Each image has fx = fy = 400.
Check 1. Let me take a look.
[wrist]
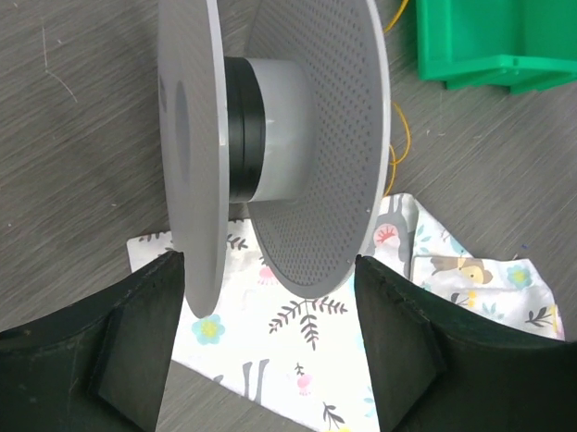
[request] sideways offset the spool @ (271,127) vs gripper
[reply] Right: 0.001 metres
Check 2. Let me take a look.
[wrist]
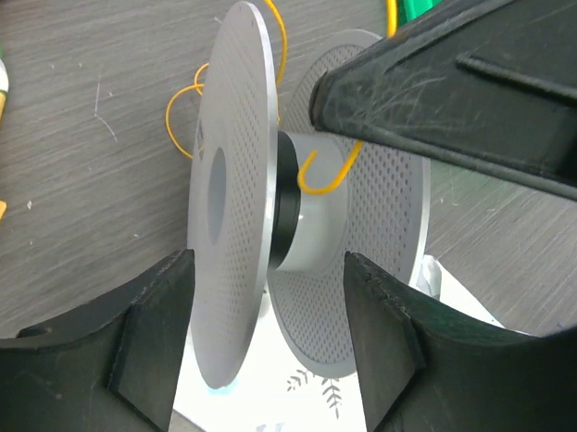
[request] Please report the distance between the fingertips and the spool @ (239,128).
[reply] Roughly 0.056 metres
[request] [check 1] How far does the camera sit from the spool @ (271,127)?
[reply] Roughly 0.195 metres
